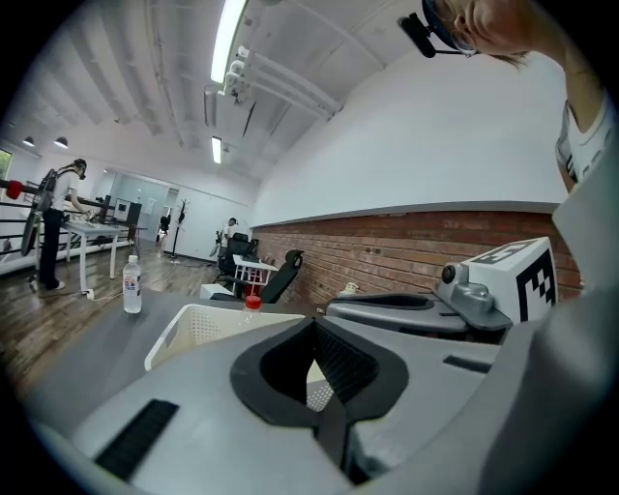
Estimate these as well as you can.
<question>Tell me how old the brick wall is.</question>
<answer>I can't tell the wall's age from this photo.</answer>
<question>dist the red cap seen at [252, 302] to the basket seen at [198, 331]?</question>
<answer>23.7cm.</answer>
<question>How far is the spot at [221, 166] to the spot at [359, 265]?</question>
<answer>534.3cm.</answer>
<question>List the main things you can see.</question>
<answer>I can see a gray gripper, plastic bottles, a basket, tables, chairs, a few people, ceiling lights and a partly brick wall.</answer>
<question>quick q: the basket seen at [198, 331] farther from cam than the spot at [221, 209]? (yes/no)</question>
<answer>No.</answer>
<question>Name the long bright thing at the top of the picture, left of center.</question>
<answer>A ceiling light</answer>
